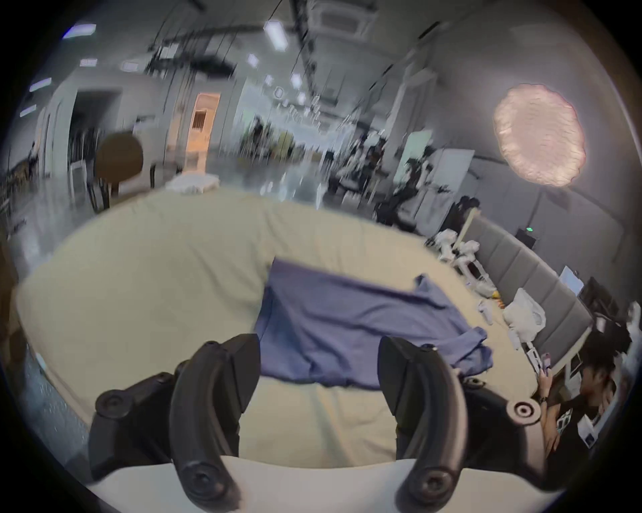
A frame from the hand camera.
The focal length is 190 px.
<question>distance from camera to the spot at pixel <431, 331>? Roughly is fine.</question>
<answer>43 cm</answer>
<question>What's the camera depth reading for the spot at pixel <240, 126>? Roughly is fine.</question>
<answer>534 cm</answer>
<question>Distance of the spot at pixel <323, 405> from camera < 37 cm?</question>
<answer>yep</answer>
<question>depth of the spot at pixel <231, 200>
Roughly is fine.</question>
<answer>77 cm</answer>
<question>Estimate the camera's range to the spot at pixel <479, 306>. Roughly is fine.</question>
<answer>61 cm</answer>
